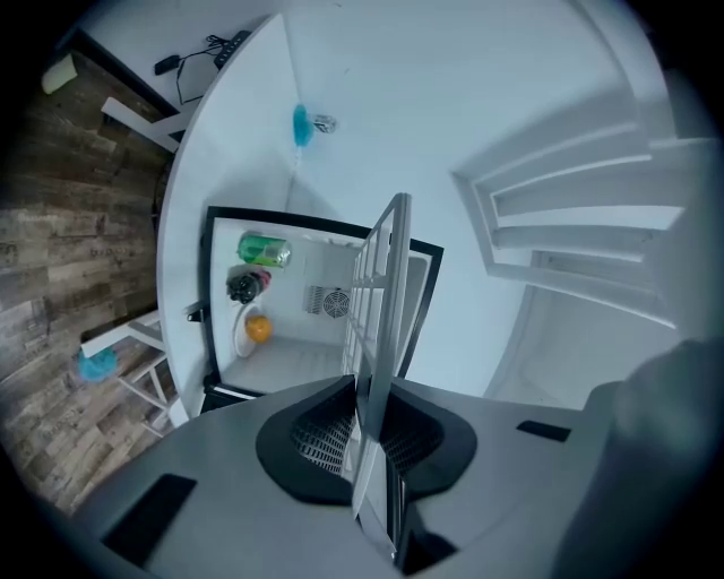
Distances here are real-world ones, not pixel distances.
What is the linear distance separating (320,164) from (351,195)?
20.5cm

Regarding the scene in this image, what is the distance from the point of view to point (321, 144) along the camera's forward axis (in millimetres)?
634

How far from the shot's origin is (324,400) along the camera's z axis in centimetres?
7.3

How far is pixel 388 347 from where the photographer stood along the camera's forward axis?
3.14 inches

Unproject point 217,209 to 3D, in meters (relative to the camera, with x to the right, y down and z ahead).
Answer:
(-0.255, -0.144, 0.234)

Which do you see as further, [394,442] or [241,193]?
[241,193]

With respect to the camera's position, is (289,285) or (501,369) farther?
(501,369)

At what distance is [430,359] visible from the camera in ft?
3.106

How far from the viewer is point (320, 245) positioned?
0.458 m

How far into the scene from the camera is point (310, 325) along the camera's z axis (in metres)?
0.510

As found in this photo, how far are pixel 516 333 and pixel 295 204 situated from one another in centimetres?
166.2

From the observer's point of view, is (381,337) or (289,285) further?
(289,285)

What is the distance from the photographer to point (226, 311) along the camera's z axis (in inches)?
12.46

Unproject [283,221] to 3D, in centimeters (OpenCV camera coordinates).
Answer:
(-12.5, -11.3, 25.1)

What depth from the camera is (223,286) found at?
0.296 meters

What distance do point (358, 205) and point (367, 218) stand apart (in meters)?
0.075

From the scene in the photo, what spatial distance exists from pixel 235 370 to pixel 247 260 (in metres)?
0.277
